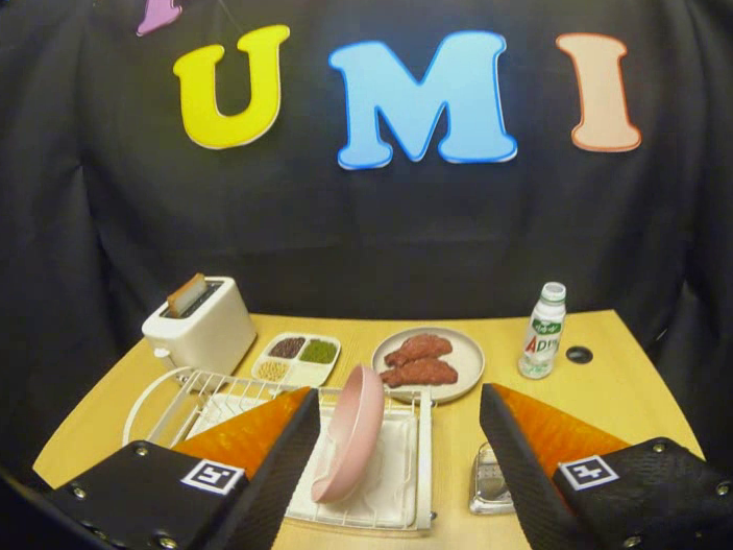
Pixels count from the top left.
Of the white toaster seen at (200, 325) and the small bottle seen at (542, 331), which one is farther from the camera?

the white toaster

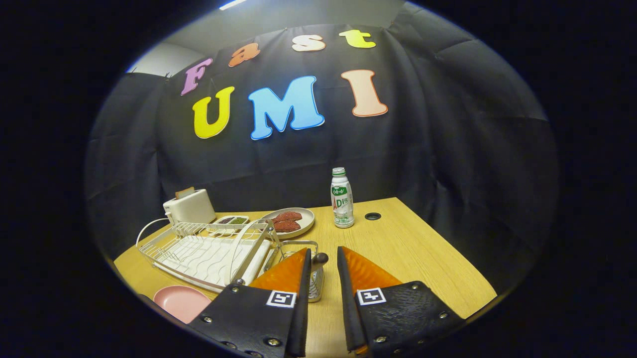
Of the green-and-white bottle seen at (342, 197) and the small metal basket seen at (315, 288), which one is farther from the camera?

the green-and-white bottle

